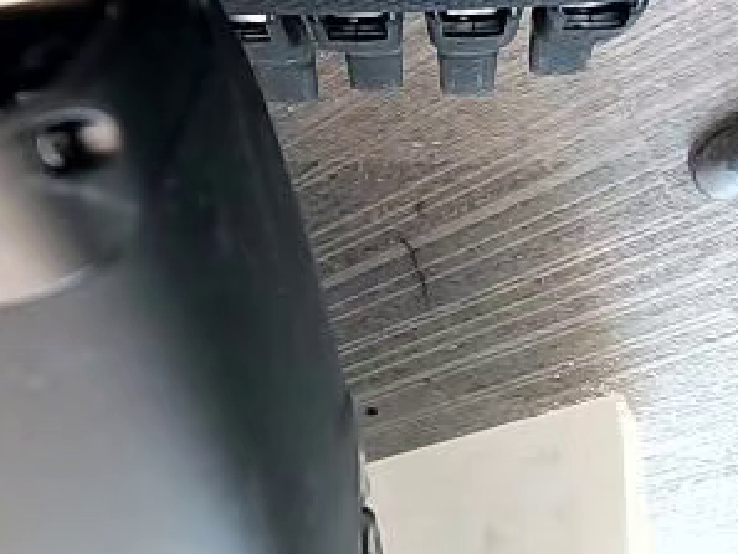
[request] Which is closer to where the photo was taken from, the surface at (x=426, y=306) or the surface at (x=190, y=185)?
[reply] surface at (x=190, y=185)
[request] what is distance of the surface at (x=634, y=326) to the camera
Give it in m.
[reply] 0.815
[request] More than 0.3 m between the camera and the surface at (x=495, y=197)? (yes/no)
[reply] Yes
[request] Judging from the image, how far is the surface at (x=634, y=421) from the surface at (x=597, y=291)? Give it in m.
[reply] 0.177
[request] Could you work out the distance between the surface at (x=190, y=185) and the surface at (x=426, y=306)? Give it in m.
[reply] 0.815
